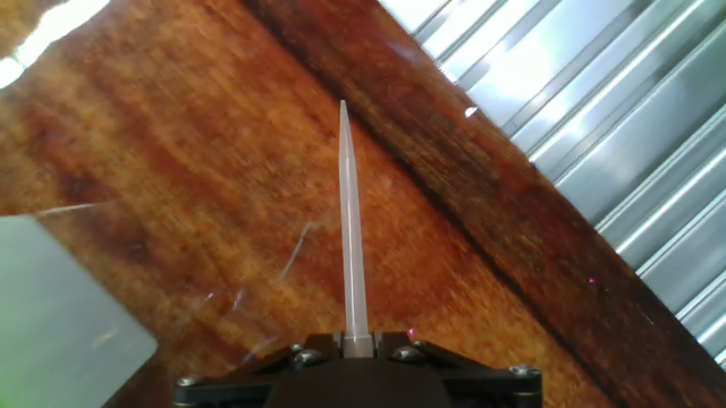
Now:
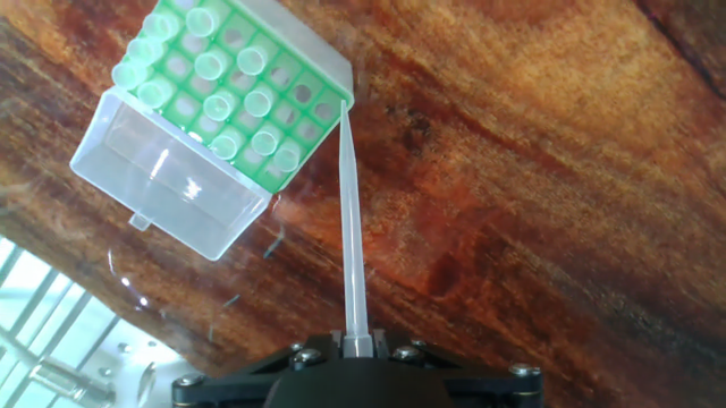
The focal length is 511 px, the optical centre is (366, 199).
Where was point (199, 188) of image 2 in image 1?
out of view
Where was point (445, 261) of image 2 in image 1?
out of view
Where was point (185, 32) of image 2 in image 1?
out of view
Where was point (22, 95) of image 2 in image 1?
out of view
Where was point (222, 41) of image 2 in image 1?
out of view
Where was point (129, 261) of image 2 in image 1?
out of view
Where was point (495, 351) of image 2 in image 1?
out of view
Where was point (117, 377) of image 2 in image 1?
out of view
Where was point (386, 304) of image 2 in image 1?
out of view
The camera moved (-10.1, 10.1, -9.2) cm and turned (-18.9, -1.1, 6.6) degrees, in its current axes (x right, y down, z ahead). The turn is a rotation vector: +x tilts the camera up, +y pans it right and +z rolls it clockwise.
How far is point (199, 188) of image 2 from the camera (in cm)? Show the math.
Same point in image 1: out of view, so can't triangulate
Depth by eye ≈ 40.7 cm
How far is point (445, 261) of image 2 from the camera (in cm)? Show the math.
Same point in image 1: out of view, so can't triangulate
Depth by eye ≈ 50.2 cm
